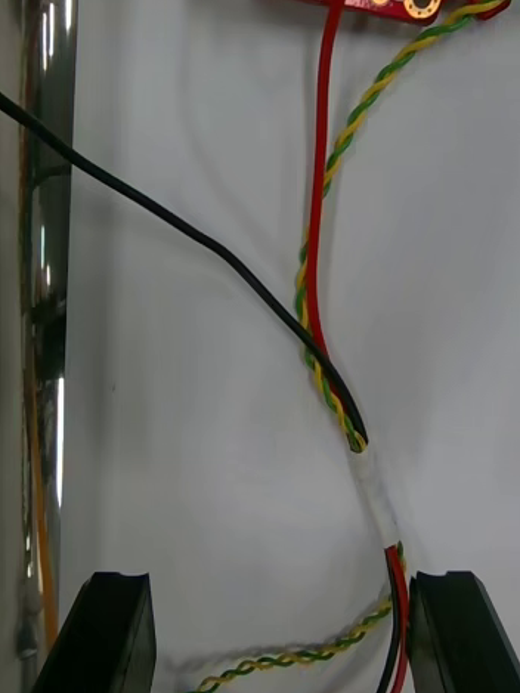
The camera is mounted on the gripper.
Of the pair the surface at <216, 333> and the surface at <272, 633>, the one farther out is the surface at <272, 633>.
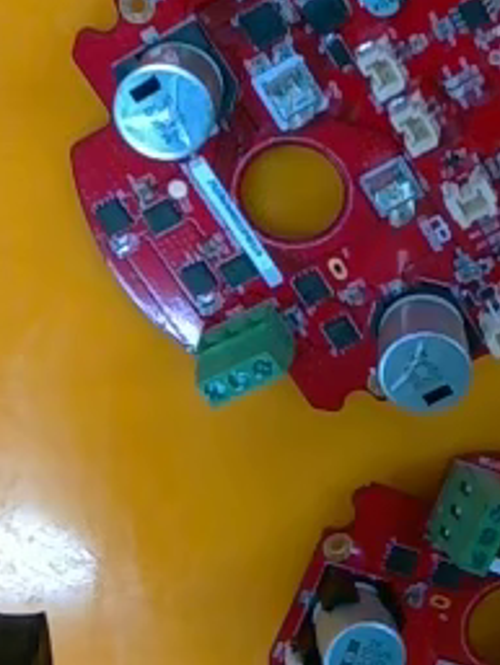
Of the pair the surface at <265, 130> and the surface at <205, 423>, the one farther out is the surface at <205, 423>.
